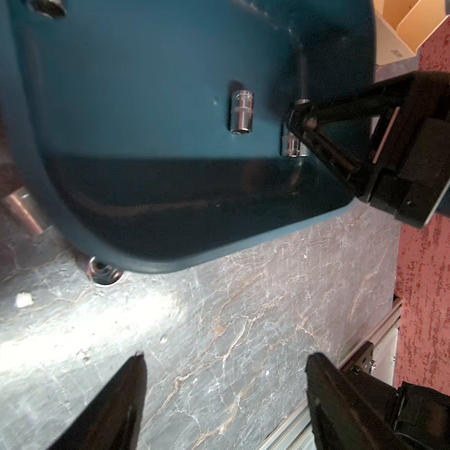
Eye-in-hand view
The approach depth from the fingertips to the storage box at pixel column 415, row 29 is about 33 centimeters.
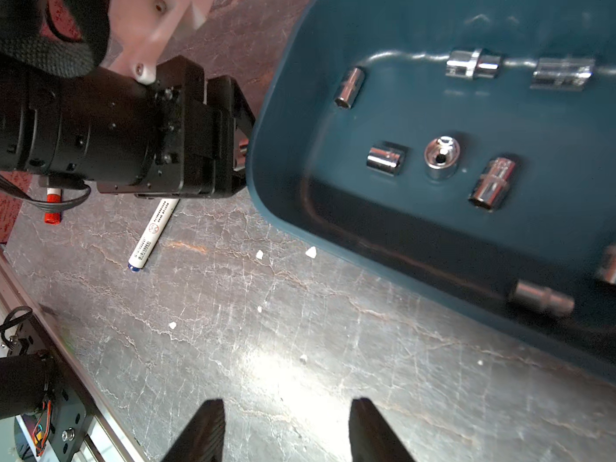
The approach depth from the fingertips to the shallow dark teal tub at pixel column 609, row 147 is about 11 centimeters.
